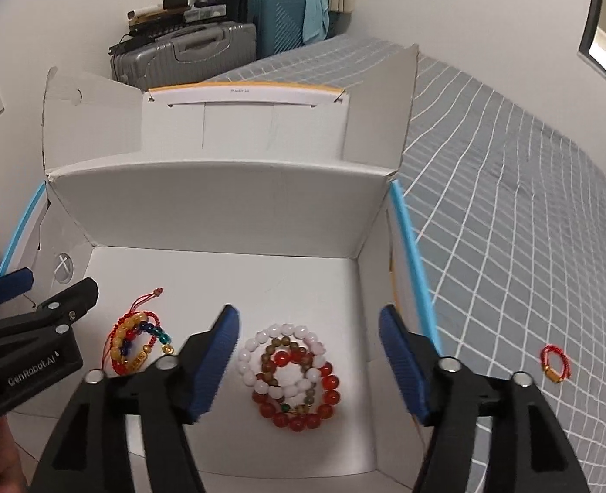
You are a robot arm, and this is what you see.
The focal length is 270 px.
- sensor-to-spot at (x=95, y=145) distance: 24.8 cm
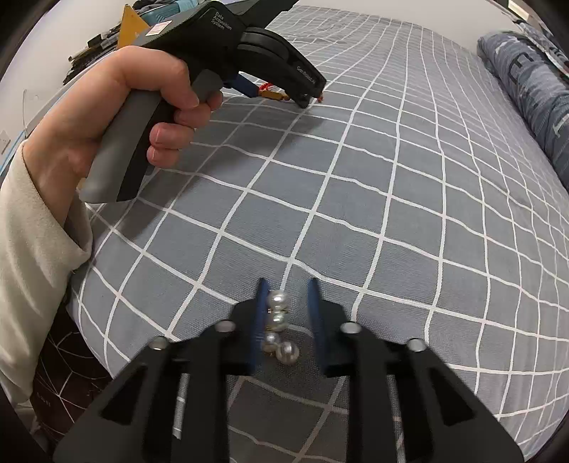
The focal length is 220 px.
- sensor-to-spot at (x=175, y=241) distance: 13.6 cm
